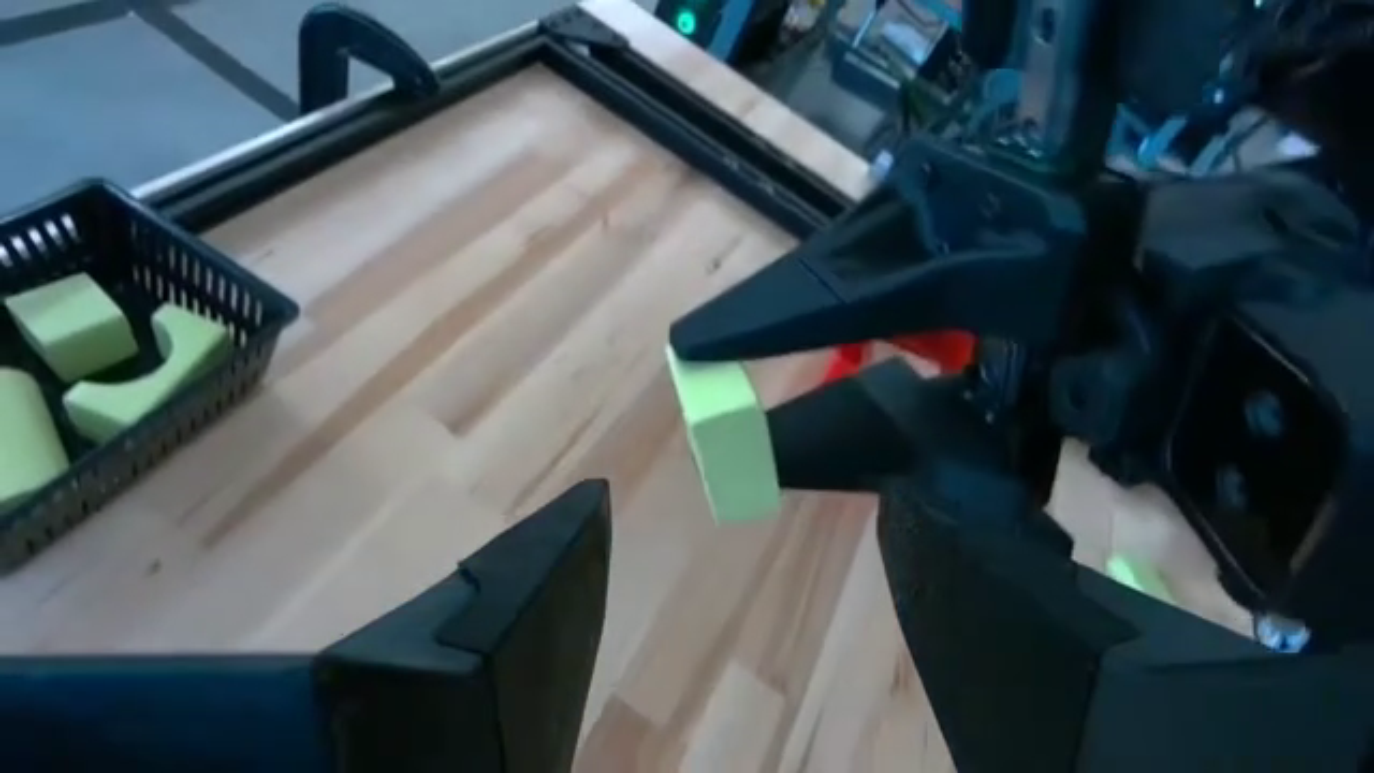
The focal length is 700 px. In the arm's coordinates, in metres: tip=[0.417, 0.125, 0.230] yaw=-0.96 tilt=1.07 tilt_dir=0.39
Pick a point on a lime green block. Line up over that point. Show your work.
Lime green block: pixel (720, 436)
Going straight down, the gripper lands: below the image
Gap right in the image: about 0.003 m
Gap up in the image: about 0.027 m
Image right, in the arm's axes = (cos(yaw), sin(yaw)) = (cos(-0.96), sin(-0.96)) = (0.574, -0.819)
Image up, in the arm's axes = (-sin(yaw), cos(yaw)) = (0.819, 0.574)
Move = gap right * image right + gap up * image up = 0.003 * (0.574, -0.819) + 0.027 * (0.819, 0.574) = (0.024, 0.013) m
New position = tip + move = (0.417, 0.125) + (0.024, 0.013) = (0.441, 0.138) m
Length of the move = sqrt(0.024^2 + 0.013^2) = 0.027 m
Lined up already (within 0.02 m)? 0.027 >= 0.02, so no
